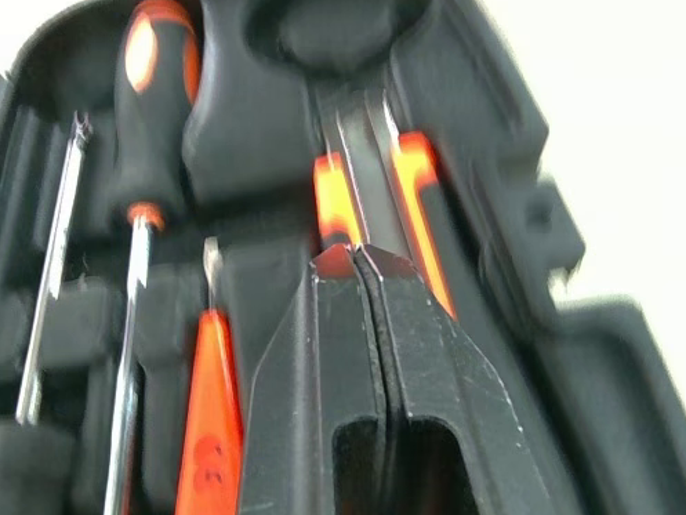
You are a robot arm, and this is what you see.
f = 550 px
(1) Please report the distance between the lens and the open black plastic tool case at <475, 68>. I need it in cm. Tell me briefly.
Solution: Roughly 13.4 cm from the viewpoint.
(2) How far does the camera sit from the spot at <468, 182> (cm)? Answer in a sentence.
Solution: The depth is 11.9 cm.
(3) Depth of the spot at <112, 24> from the viewer (cm)? Tell me briefly.
Solution: Depth: 17.6 cm.
(4) At what distance from the camera does the spot at <87, 203> appear (cm)? Tell me briefly.
Solution: Around 14.5 cm.
(5) What's farther from the viewpoint: the spot at <84, 478> or the spot at <431, 10>? Answer in a sentence.
Solution: The spot at <431, 10> is further.
